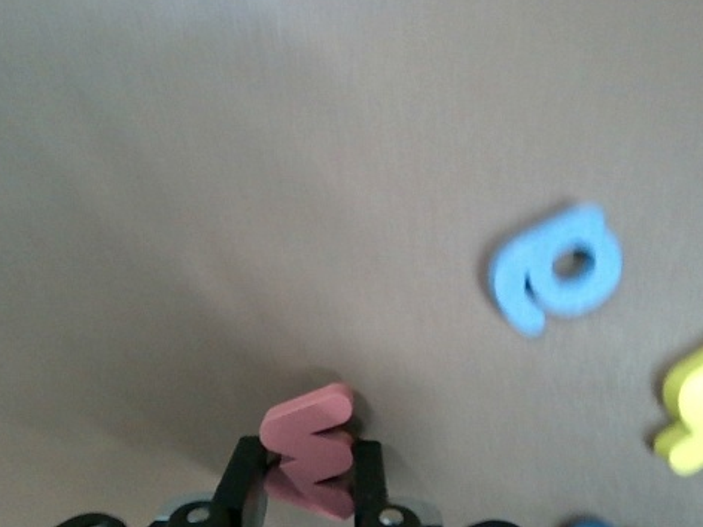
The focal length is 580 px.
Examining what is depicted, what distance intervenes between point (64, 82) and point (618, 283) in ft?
0.518

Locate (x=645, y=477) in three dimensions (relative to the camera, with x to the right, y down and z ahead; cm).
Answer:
(8.3, 6.0, 16.2)

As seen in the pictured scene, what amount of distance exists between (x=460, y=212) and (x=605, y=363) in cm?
5.8

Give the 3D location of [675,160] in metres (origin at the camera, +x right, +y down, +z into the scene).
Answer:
(0.085, -0.027, 0.152)

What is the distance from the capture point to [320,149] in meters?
0.153

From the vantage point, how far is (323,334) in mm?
159

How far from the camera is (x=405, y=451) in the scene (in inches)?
6.40

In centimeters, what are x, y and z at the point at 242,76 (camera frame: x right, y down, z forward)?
(-2.9, -4.9, 15.2)

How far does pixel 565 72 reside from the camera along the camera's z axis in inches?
5.89

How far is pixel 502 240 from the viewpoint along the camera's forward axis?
0.155 meters

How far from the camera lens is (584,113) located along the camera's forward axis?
5.93 inches

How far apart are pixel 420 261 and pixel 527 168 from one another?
0.037m

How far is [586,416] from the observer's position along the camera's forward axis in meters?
0.160

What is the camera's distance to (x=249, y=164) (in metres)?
0.154

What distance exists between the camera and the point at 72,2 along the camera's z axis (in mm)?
150

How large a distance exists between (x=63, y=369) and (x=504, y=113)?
141 mm

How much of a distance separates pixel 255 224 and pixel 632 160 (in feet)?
0.331

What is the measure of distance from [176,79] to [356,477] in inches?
4.41
